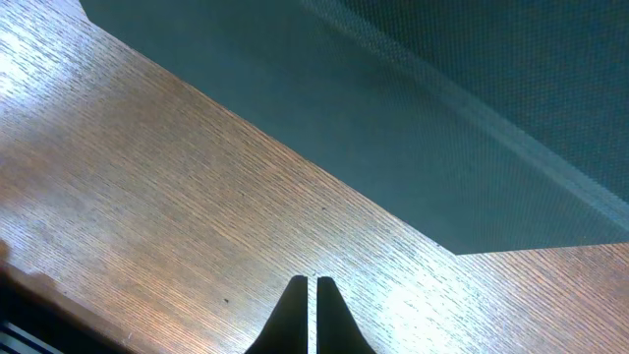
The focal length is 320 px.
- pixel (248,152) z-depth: 7.1 inches
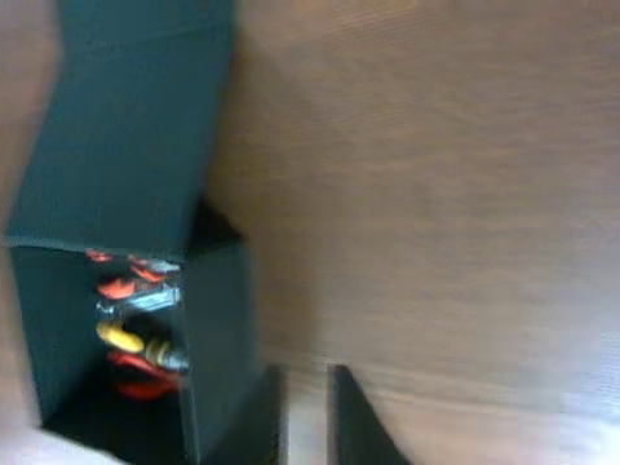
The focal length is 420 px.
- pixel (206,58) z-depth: 12.2 inches
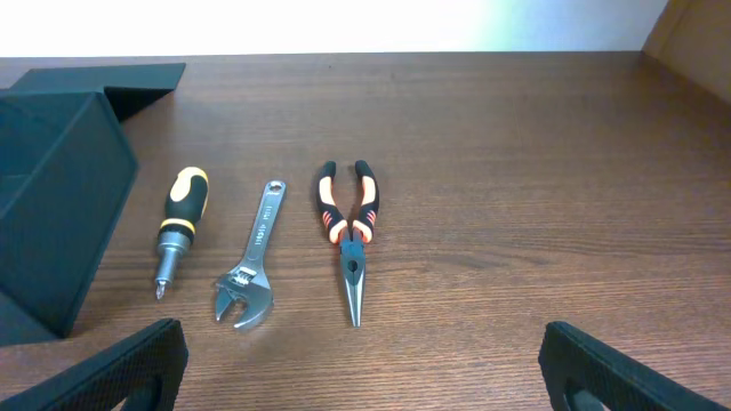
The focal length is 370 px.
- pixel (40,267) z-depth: 8.7 inches
